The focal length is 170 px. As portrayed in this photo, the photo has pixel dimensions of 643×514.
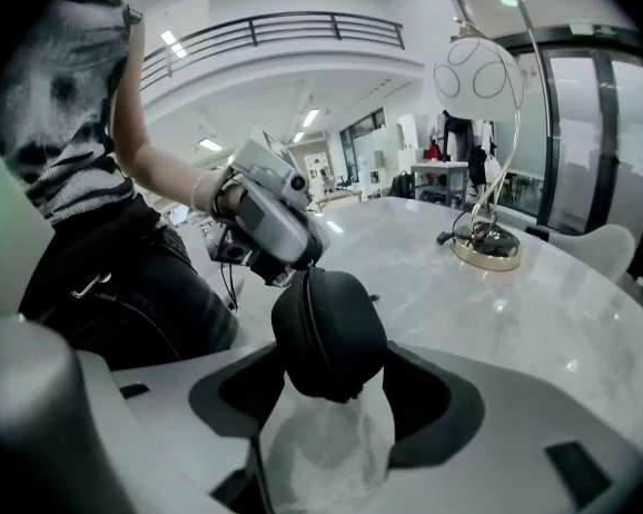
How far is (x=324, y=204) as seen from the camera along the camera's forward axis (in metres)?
1.288

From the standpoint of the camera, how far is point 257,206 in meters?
0.119

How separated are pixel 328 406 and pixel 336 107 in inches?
194.29

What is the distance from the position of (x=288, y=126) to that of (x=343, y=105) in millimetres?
1513

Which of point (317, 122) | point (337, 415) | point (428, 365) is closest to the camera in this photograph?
point (428, 365)

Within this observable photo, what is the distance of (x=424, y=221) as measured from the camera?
42.1 cm

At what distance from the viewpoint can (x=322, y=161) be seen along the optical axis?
4.876 meters

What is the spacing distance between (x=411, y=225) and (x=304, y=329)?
44.1 centimetres

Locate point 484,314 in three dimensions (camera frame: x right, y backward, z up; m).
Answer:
(0.206, -0.152, -0.072)

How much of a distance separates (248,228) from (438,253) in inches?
12.96

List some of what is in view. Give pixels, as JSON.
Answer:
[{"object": "glasses case", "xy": [324, 328]}]

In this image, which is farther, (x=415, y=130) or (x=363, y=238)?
(x=415, y=130)

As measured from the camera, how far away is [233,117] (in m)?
2.658

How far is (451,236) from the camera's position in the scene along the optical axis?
27.3cm

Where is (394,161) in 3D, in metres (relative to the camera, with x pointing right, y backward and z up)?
(1.435, -2.940, 1.927)

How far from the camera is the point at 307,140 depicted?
4.547 metres

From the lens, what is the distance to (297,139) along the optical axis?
4.531 metres

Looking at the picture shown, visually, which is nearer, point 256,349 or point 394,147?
point 256,349
